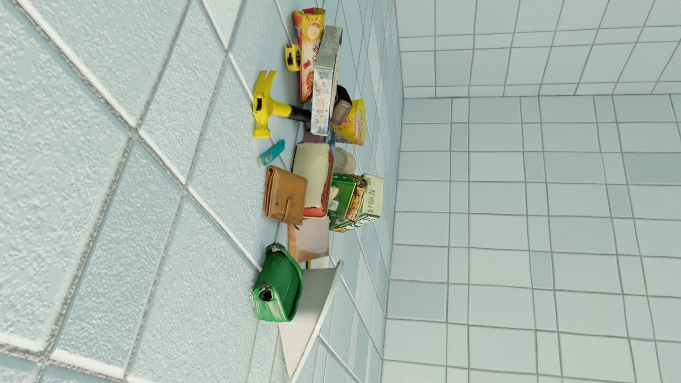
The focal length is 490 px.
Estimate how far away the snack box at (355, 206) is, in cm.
137.6
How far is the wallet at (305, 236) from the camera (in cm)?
113.6
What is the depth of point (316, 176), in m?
1.07
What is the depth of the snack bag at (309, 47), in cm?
114.0
